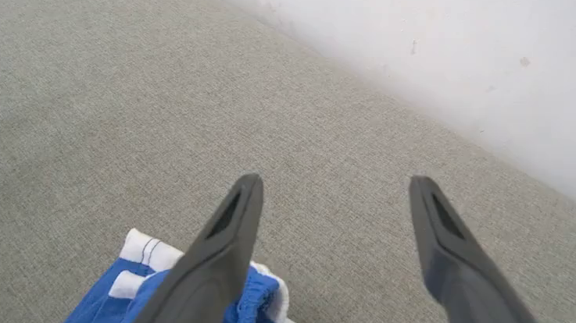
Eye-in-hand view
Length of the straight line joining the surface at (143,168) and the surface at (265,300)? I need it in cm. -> approx. 16.2 centimetres
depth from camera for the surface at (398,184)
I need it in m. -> approx. 0.315 metres
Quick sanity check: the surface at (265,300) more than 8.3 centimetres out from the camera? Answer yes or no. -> yes
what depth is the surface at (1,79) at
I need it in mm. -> approx. 375 millimetres
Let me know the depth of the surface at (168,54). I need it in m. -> approx. 0.414 metres
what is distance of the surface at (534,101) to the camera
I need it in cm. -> approx. 39.5 centimetres
